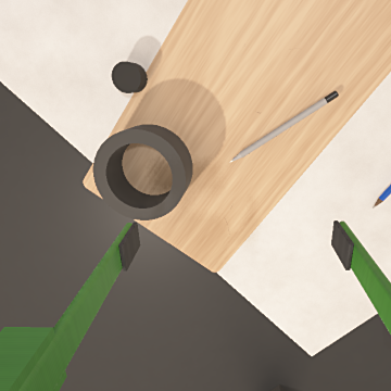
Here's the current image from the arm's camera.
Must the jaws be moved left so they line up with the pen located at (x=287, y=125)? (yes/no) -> No.
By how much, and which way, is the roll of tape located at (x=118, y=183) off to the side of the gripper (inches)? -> Left 5.5 in.
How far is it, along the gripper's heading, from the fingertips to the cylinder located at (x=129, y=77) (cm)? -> 22.1 cm.
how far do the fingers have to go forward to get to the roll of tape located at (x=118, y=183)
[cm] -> 21.7 cm.
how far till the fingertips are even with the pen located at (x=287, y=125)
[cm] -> 22.6 cm.
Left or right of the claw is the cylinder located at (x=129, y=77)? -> Left.
